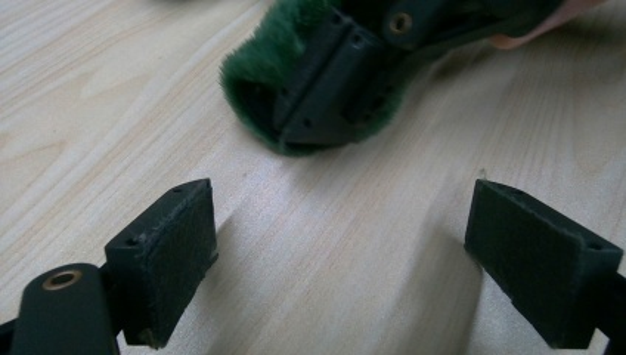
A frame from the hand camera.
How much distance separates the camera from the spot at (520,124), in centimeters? About 12.6 cm from the camera.
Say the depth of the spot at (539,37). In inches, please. Somewhere near 5.9 in.
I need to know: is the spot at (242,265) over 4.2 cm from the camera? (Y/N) Y
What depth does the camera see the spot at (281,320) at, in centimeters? Roughly 9.3 cm from the viewpoint.
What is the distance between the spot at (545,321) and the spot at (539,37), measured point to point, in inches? It comes to 5.5 in.
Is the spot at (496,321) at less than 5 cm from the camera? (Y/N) N
